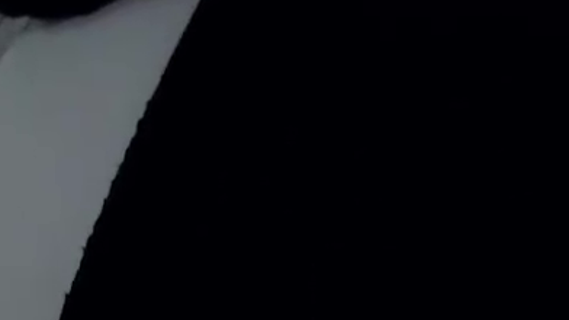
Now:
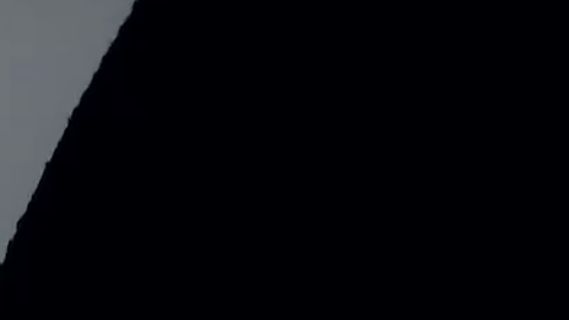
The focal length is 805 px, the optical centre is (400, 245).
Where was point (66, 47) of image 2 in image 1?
[74, 164]
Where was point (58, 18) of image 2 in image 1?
[64, 132]
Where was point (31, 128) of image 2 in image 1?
[48, 252]
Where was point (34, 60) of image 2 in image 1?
[44, 178]
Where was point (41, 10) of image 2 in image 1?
[46, 124]
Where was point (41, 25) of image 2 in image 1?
[47, 140]
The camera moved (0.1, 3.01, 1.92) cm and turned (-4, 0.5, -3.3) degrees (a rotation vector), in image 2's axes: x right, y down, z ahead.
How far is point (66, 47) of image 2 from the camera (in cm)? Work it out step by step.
In image 1: (74, 164)
Lens distortion: too large to triangulate
Estimated depth ≈ 48.7 cm
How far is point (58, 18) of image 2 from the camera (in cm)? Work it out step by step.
In image 1: (64, 132)
Lens distortion: too large to triangulate
Estimated depth ≈ 51.7 cm
